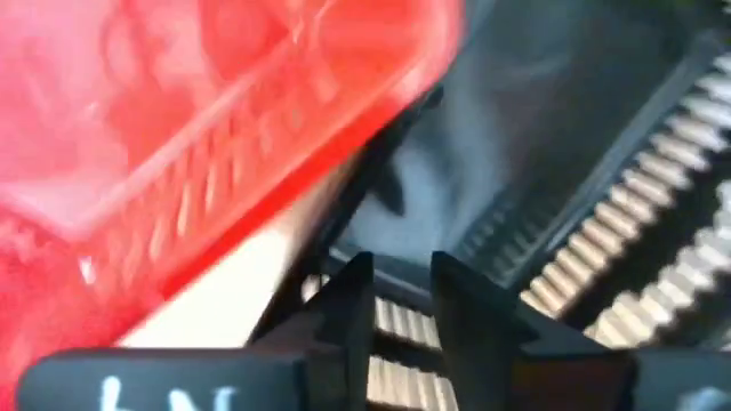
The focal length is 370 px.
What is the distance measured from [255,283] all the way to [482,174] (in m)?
0.089

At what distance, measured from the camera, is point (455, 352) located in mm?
85

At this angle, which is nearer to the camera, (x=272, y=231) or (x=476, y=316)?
(x=476, y=316)

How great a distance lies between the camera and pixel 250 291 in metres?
0.130

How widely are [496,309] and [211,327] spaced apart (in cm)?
10.4

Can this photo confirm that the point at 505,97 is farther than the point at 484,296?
Yes

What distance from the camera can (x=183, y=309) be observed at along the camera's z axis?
12.7 cm

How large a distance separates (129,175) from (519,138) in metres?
0.125

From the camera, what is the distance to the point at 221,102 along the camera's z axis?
0.104 meters

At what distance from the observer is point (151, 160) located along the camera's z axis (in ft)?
0.351

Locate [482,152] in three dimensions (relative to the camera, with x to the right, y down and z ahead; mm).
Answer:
(41, -19, 129)

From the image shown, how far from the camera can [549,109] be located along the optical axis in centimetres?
12.7

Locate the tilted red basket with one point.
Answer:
[229, 136]

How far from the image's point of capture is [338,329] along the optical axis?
0.203 feet

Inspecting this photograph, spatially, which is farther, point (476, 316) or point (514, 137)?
point (514, 137)

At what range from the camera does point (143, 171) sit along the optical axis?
4.23 inches

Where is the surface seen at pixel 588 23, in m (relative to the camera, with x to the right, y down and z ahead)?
(0.071, -0.058, 0.117)
